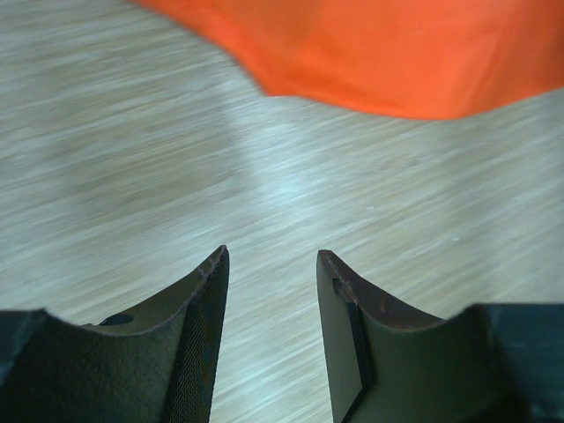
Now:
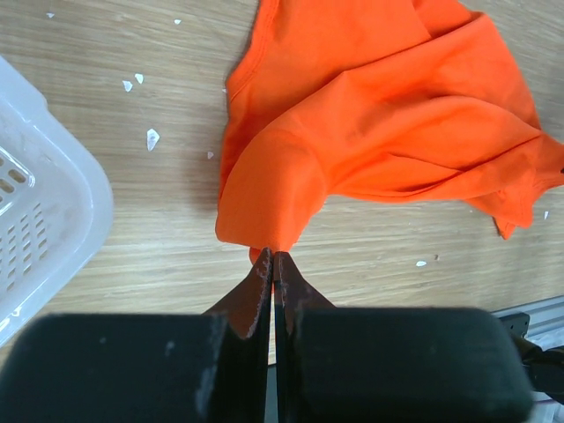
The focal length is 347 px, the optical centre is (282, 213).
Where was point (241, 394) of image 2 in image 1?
on the gripper
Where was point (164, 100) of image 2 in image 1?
out of view
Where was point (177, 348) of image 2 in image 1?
on the gripper
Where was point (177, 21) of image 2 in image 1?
out of view
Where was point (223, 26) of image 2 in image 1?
out of view
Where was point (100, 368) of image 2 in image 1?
on the gripper
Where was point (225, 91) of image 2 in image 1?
out of view
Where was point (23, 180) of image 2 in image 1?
out of view
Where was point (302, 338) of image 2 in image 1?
on the gripper
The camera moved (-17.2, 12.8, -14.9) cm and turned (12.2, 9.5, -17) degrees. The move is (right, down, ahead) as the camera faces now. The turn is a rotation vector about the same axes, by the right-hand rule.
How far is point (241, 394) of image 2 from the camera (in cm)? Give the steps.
In image 1: it moves with the camera, so can't triangulate
Depth by eye ~ 5.4 cm
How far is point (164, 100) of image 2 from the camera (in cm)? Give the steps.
In image 1: out of view, so can't triangulate
Depth by eye ~ 26.6 cm
